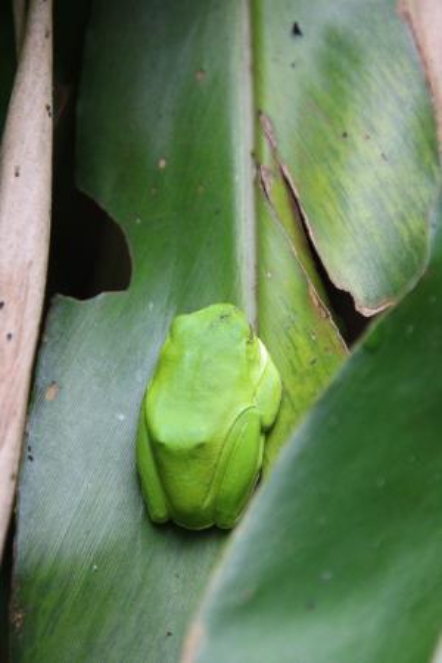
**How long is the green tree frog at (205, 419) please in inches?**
~1.5 inches

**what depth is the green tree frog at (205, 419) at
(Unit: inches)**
~10.4 inches

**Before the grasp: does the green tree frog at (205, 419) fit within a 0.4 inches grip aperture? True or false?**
False

